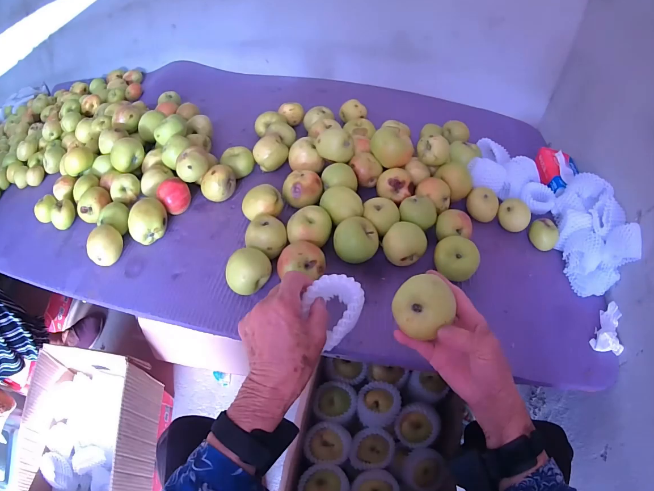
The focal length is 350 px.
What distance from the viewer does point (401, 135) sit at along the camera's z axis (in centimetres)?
57.8

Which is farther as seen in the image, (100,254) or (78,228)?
(78,228)

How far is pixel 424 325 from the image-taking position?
1.023 ft

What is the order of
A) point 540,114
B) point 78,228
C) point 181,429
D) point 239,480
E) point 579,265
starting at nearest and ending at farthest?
point 239,480 → point 181,429 → point 579,265 → point 78,228 → point 540,114

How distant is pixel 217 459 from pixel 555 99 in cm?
109.2

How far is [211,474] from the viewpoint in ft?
0.808

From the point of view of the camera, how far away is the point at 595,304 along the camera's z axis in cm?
47.8

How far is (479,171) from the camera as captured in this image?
1.937 ft

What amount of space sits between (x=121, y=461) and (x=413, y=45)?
1.230 meters

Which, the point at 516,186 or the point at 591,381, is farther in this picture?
the point at 516,186

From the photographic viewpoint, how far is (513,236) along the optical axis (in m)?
0.565

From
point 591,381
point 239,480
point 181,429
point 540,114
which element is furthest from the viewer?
point 540,114

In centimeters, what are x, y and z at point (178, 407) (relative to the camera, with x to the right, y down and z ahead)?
(-38.6, 39.6, 76.1)

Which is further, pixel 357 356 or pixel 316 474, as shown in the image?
pixel 316 474

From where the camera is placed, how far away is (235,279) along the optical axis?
0.443 metres

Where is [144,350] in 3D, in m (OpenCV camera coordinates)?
(-0.529, 0.280, 0.870)

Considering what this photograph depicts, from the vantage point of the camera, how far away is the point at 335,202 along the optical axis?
1.701 ft

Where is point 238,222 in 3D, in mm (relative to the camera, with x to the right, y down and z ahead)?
(-147, -41, 570)

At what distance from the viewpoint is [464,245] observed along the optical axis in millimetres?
469

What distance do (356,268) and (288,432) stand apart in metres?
0.249

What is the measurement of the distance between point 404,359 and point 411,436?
0.244 metres

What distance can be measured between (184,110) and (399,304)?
2.309ft

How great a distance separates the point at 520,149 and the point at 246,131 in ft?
2.750
